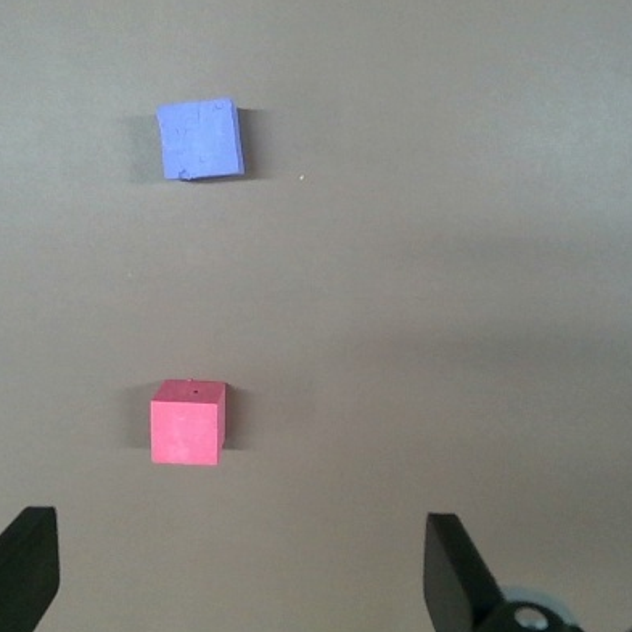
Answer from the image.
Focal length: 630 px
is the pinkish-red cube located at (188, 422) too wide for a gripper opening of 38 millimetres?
yes
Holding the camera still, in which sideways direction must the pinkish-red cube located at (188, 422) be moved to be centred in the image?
right
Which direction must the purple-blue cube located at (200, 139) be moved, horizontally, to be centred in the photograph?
right
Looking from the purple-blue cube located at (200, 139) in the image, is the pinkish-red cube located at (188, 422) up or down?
down
